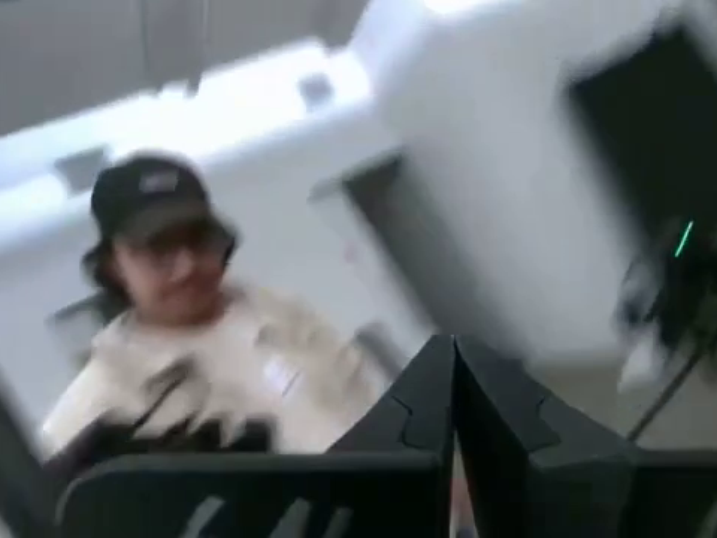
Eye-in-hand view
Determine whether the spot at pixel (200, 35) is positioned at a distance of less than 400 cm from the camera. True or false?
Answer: True.
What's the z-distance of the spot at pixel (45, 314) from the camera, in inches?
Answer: It's about 111.3 in away.
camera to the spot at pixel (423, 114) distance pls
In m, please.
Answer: The spot at pixel (423, 114) sits about 3.464 m away.
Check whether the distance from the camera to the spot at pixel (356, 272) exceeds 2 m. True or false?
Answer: True.
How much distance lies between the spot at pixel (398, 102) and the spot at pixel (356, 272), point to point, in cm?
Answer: ~129.4 cm
